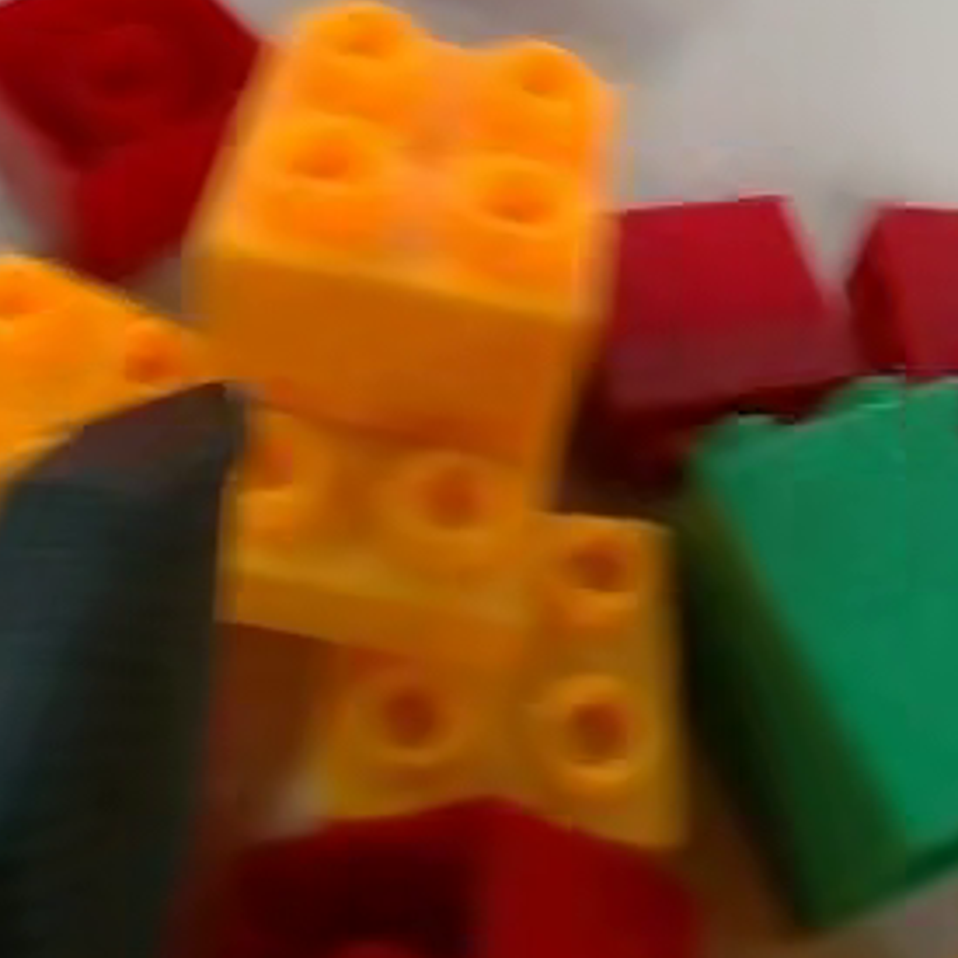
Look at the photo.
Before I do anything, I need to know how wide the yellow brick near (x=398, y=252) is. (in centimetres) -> 3.2
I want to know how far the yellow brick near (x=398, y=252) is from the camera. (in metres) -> 0.111
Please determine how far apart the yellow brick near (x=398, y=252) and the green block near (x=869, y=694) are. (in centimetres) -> 5.5
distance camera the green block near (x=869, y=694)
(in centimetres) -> 11.9
